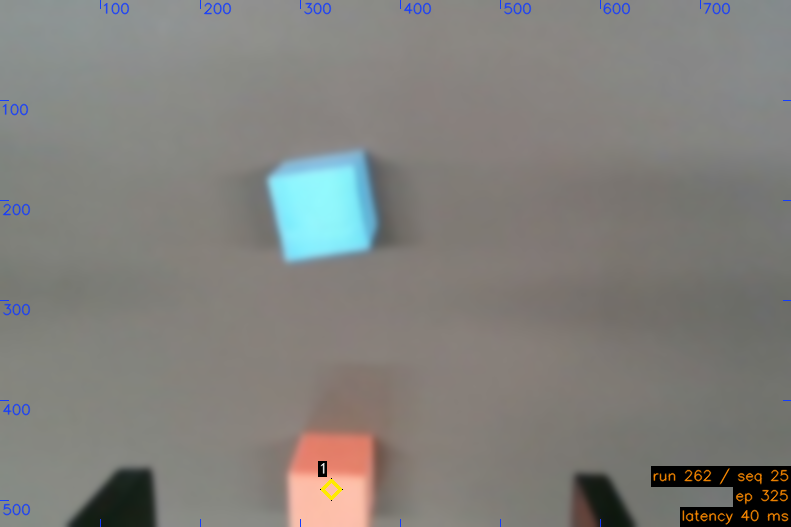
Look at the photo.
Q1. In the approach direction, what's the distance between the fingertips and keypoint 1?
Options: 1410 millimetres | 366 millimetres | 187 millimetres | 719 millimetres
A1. 366 millimetres

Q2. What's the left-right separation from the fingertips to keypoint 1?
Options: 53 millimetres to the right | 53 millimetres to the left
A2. 53 millimetres to the left

